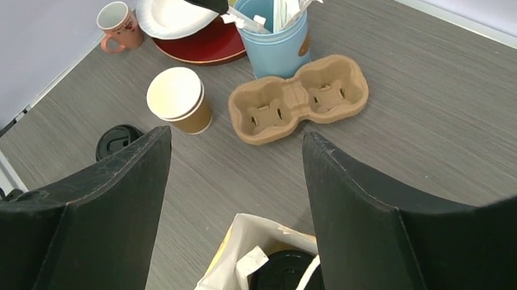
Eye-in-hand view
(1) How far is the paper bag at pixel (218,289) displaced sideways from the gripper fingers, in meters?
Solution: Just about 0.015 m to the left.
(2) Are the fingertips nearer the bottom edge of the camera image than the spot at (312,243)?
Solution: No.
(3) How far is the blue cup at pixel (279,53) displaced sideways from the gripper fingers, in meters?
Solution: Just about 0.058 m to the right.
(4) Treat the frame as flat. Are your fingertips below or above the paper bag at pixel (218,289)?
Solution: In the frame, the fingertips are above the paper bag at pixel (218,289).
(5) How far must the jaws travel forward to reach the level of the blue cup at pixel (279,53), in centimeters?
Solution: About 29.7 cm.
